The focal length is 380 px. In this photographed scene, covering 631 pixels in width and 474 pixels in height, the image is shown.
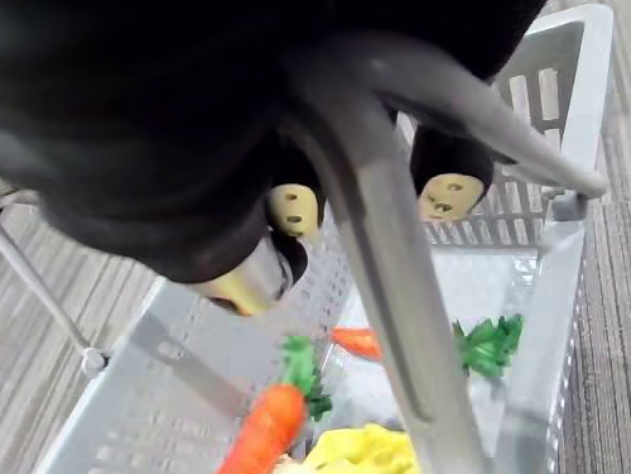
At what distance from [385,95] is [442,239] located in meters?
0.333

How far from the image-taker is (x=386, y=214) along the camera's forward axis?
2.69 inches

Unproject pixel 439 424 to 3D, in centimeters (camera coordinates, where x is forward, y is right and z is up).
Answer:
(8.2, 2.6, -4.0)

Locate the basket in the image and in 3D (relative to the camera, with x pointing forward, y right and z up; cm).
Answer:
(123, 461), at (23.9, -12.5, -14.6)

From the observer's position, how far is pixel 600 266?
0.596 meters

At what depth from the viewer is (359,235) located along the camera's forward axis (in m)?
0.070

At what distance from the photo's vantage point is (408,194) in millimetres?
69

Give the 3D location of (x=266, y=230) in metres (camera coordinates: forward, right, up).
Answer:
(0.093, -0.012, 0.001)

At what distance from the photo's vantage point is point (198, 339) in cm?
28.4

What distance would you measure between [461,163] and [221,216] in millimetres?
59

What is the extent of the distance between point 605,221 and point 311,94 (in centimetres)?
72.6

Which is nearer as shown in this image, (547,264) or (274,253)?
(274,253)

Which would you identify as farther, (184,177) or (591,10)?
(591,10)

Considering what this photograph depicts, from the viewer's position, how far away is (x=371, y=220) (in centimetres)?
6.9

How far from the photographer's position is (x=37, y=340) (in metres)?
1.093

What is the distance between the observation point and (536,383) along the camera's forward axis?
14.2 centimetres

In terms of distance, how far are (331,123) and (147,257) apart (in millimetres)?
43

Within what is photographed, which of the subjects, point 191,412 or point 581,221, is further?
point 191,412
